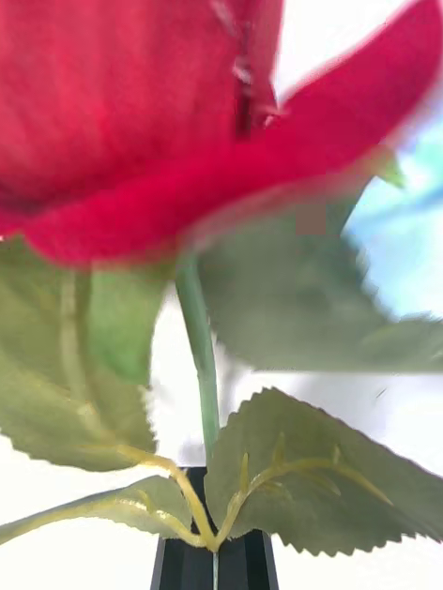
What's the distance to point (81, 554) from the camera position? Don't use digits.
twelve centimetres
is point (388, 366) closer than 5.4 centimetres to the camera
nope
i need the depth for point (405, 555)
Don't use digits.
twelve centimetres
